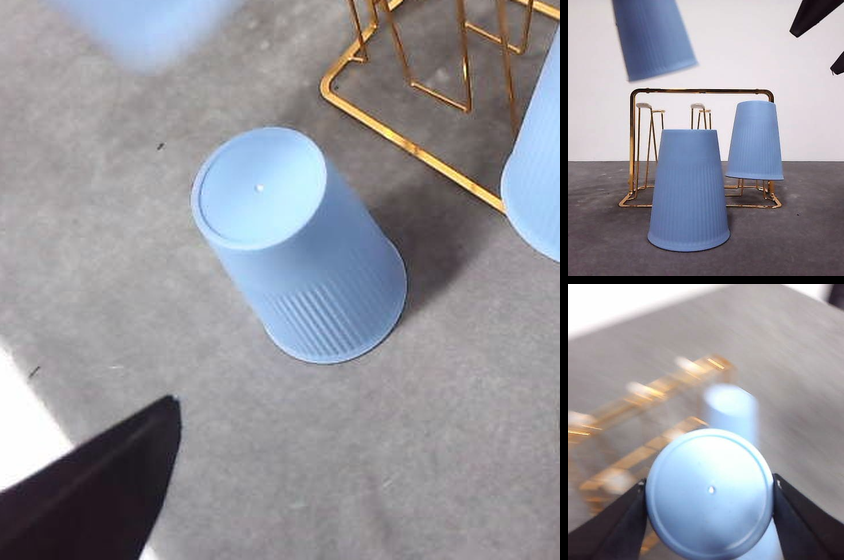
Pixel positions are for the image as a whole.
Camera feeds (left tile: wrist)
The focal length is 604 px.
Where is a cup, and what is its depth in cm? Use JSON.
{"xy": [294, 242], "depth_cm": 22.7}
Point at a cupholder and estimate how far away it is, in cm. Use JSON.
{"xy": [392, 128], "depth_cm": 36.4}
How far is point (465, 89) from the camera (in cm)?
36.2
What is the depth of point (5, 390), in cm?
34.4
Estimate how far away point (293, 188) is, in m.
0.231
